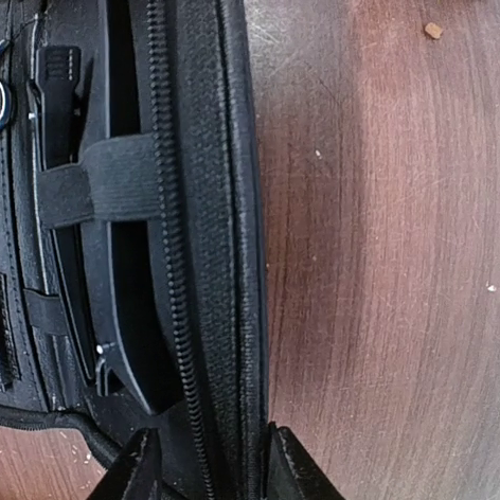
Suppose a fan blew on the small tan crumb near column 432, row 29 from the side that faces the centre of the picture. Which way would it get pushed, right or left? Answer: right
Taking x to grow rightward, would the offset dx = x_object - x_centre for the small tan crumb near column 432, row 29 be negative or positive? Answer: positive
